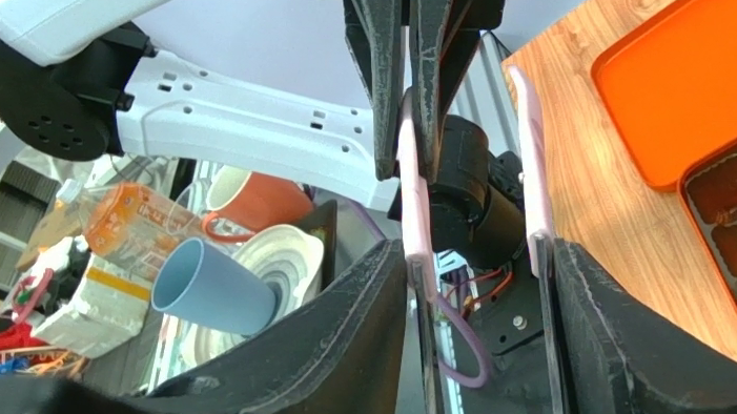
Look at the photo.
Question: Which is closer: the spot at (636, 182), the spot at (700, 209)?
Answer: the spot at (700, 209)

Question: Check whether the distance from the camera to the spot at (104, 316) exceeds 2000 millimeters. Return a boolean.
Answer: true

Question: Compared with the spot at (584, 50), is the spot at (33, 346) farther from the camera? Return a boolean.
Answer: true

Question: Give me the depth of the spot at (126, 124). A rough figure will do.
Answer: 470 millimeters

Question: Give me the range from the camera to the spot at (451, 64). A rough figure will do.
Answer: 242 millimeters

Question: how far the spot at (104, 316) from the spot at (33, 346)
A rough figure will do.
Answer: 432 millimeters

